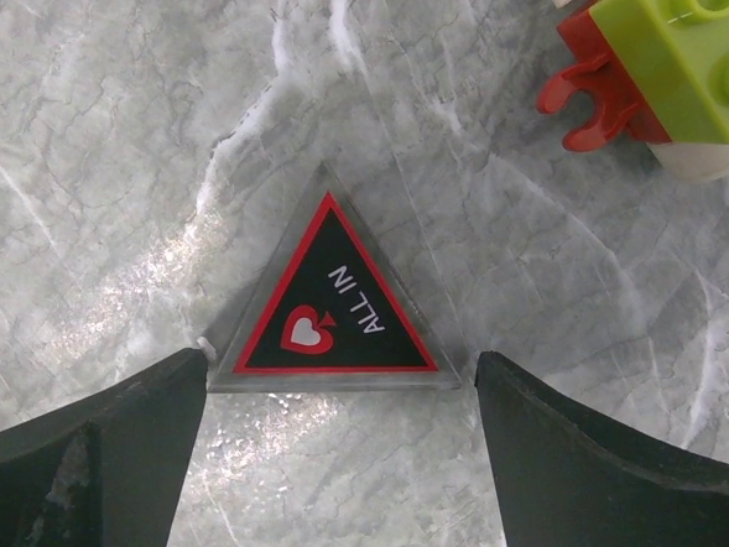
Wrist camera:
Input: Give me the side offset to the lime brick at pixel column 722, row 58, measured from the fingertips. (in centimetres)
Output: right 6.4
